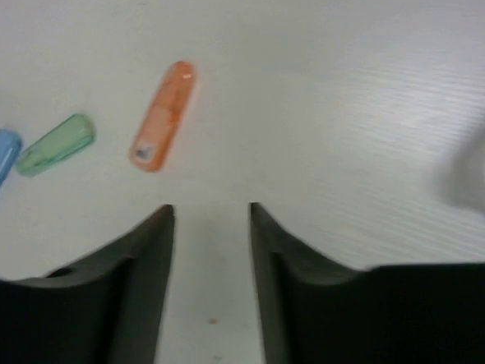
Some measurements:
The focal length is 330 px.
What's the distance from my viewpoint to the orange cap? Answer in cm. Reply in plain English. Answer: Depth: 23.9 cm.
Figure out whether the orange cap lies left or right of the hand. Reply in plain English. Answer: Hmm, left.
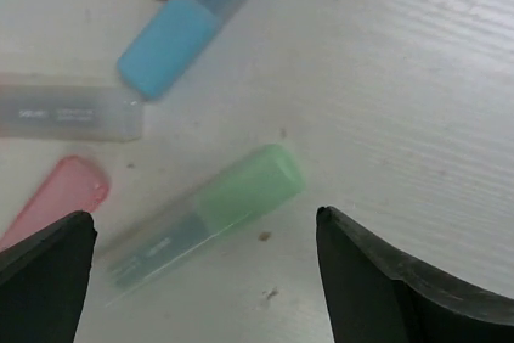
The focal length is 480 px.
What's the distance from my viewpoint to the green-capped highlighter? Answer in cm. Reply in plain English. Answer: Depth: 21.5 cm.
